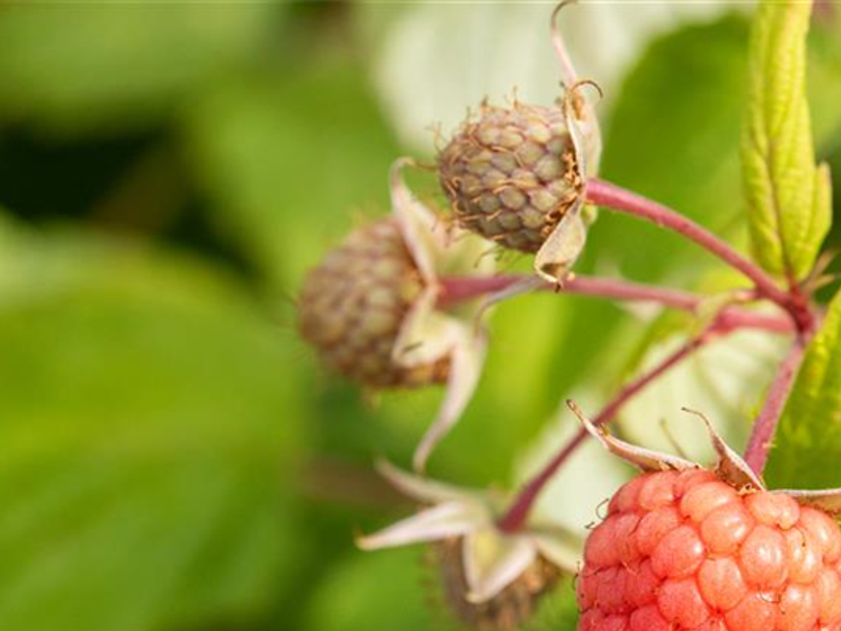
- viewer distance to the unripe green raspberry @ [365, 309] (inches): 7.9
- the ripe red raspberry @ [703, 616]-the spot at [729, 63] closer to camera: ripe red raspberry @ [703, 616]
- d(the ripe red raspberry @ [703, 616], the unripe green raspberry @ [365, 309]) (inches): 1.9
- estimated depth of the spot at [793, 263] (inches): 7.4
